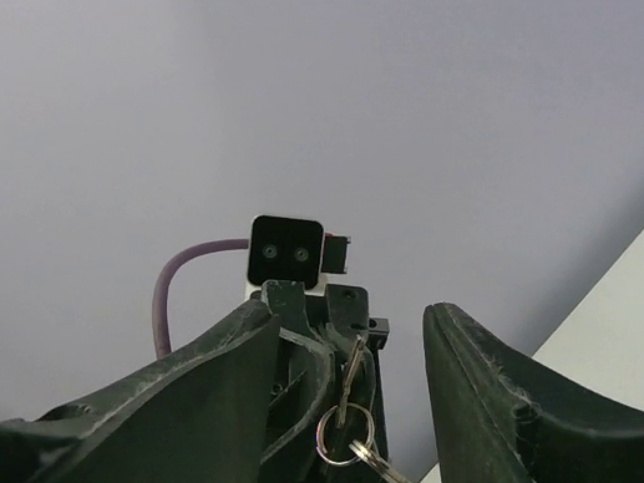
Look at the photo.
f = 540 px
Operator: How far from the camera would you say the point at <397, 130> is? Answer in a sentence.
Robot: The point at <397, 130> appears at a camera distance of 687 millimetres.
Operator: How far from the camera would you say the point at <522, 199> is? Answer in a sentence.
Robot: The point at <522, 199> appears at a camera distance of 719 millimetres.
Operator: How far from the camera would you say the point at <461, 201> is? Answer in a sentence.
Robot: The point at <461, 201> appears at a camera distance of 712 millimetres.
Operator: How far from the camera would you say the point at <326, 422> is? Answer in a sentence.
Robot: The point at <326, 422> appears at a camera distance of 180 millimetres.
